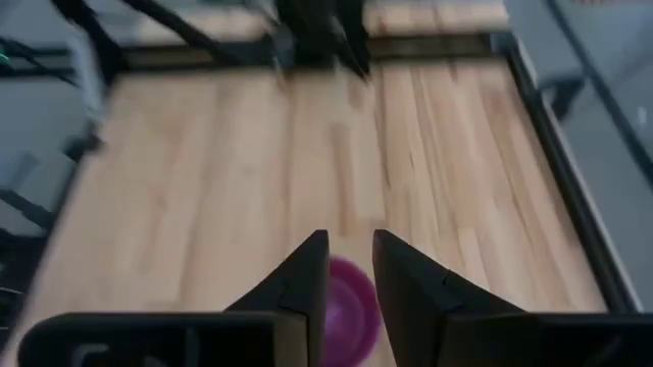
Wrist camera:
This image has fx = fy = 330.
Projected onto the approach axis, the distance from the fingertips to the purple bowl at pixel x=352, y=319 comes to 19.6cm.
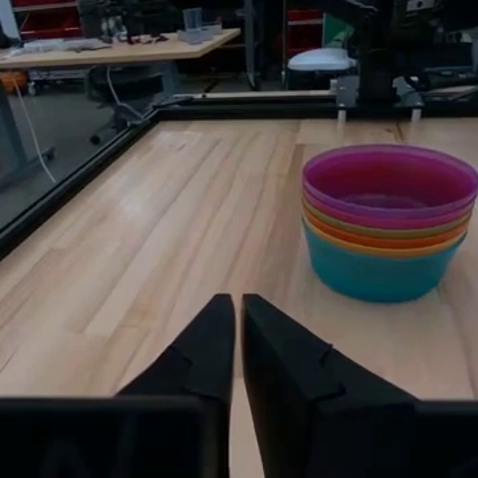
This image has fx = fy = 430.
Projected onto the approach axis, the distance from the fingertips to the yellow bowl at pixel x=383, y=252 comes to 16.8cm.
